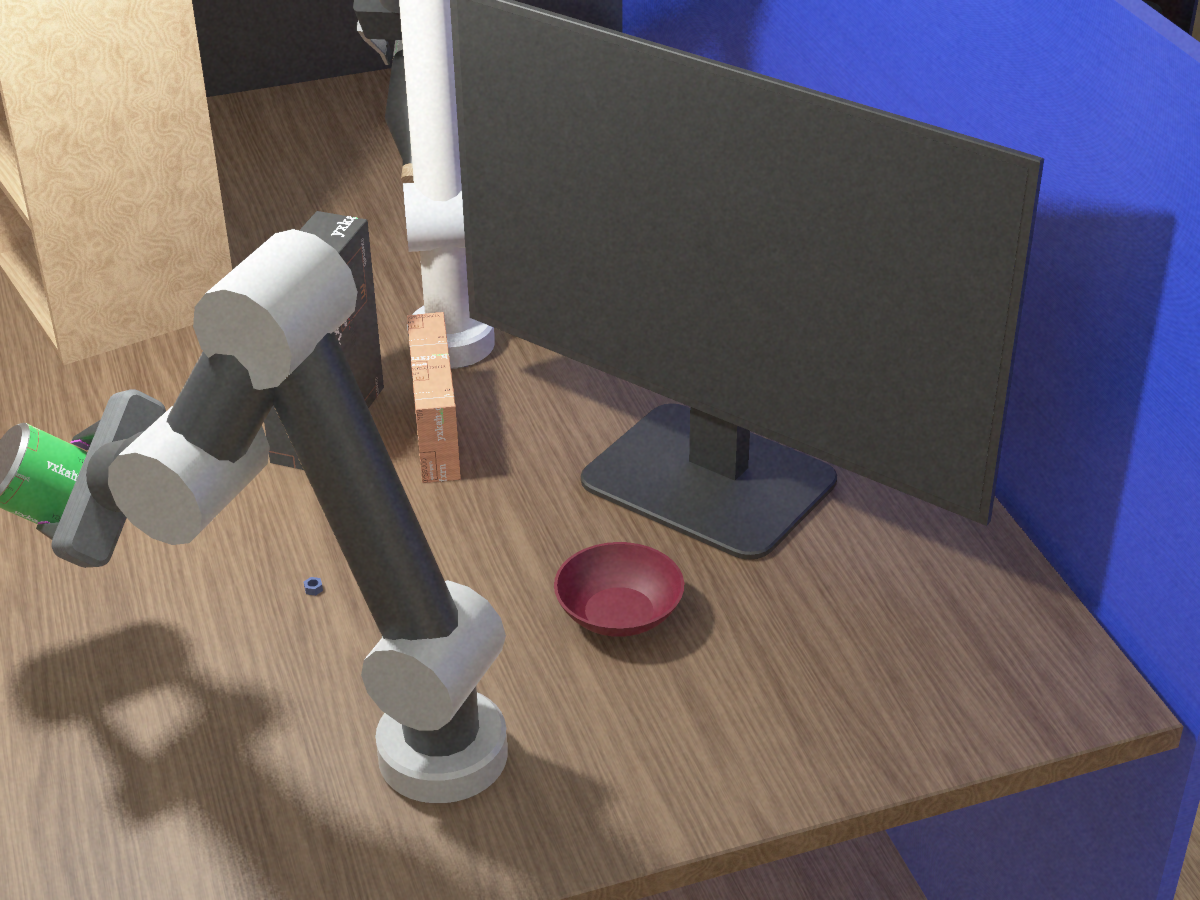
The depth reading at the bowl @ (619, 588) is 1.77m.
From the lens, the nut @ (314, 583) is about 1.78m away.
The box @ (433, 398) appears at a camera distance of 1.87m.
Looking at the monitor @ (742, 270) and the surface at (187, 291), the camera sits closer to the monitor @ (742, 270).
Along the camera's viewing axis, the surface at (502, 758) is 1.58m out.
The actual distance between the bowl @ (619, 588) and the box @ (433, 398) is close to 0.27m.
